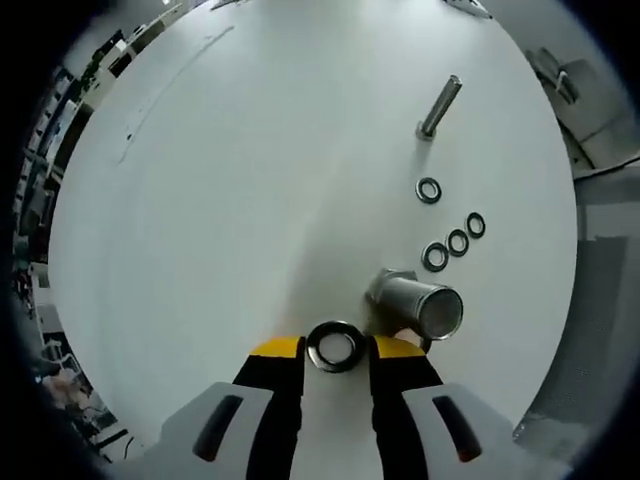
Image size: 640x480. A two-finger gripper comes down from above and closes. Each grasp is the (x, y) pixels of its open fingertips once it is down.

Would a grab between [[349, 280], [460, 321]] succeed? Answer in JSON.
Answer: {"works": true}

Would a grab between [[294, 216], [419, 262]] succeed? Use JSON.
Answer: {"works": false, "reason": "finger_hits_object"}

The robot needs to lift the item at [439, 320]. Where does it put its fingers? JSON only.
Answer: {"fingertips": [[392, 342], [421, 258]]}

